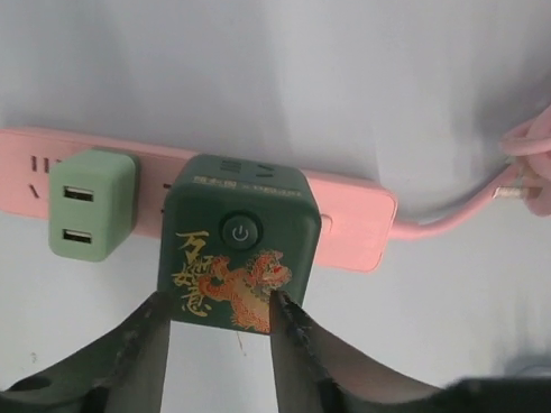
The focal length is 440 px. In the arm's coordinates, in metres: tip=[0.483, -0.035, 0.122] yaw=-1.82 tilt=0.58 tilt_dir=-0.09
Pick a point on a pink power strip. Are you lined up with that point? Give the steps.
Pink power strip: pixel (358, 209)
Where the gripper would land: (222, 284)
Offset right in the image ≈ 0.061 m
Offset up in the image ≈ 0.015 m
Image right, in the arm's axes = (cos(yaw), sin(yaw)) = (cos(-1.82), sin(-1.82)) = (-0.247, -0.969)
Image up, in the arm's axes = (-sin(yaw), cos(yaw)) = (0.969, -0.247)
Move = offset right × image right + offset up × image up = 0.061 × (-0.247, -0.969) + 0.015 × (0.969, -0.247) = (-0.001, -0.063) m
Goal = tip + move = (0.483, -0.035) + (-0.001, -0.063) = (0.482, -0.098) m
Distance to move = √((-0.001)² + (-0.063)²) = 0.063 m
Lined up (within 0.02 m)? 0.063 ≥ 0.02, so no
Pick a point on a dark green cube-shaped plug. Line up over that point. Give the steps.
Dark green cube-shaped plug: pixel (240, 222)
Where the gripper would land: (222, 284)
Offset right in the image ≈ 0.007 m
Offset up in the image ≈ 0.024 m
Image right, in the arm's axes = (cos(yaw), sin(yaw)) = (cos(-1.82), sin(-1.82)) = (-0.247, -0.969)
Image up, in the arm's axes = (-sin(yaw), cos(yaw)) = (0.969, -0.247)
Move = offset right × image right + offset up × image up = 0.007 × (-0.247, -0.969) + 0.024 × (0.969, -0.247) = (0.022, -0.013) m
Goal = tip + move = (0.483, -0.035) + (0.022, -0.013) = (0.505, -0.048) m
Distance to move = √(0.022² + (-0.013)²) = 0.026 m
Lined up already (within 0.02 m)? 0.026 ≥ 0.02, so no
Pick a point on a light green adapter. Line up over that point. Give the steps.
Light green adapter: pixel (93, 184)
Where the gripper would land: (222, 284)
Offset right in the image ≈ -0.056 m
Offset up in the image ≈ 0.033 m
Image right, in the arm's axes = (cos(yaw), sin(yaw)) = (cos(-1.82), sin(-1.82)) = (-0.247, -0.969)
Image up, in the arm's axes = (-sin(yaw), cos(yaw)) = (0.969, -0.247)
Move = offset right × image right + offset up × image up = -0.056 × (-0.247, -0.969) + 0.033 × (0.969, -0.247) = (0.046, 0.046) m
Goal = tip + move = (0.483, -0.035) + (0.046, 0.046) = (0.529, 0.011) m
Distance to move = √(0.046² + 0.046²) = 0.065 m
Lined up already (within 0.02 m)? 0.065 ≥ 0.02, so no
